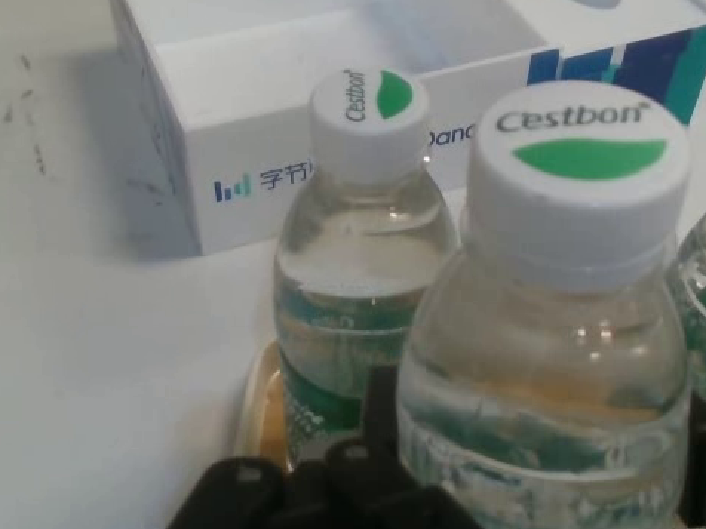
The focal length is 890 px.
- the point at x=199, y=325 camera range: 16.7 inches.
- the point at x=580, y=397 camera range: 5.8 inches.
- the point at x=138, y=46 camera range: 18.8 inches.
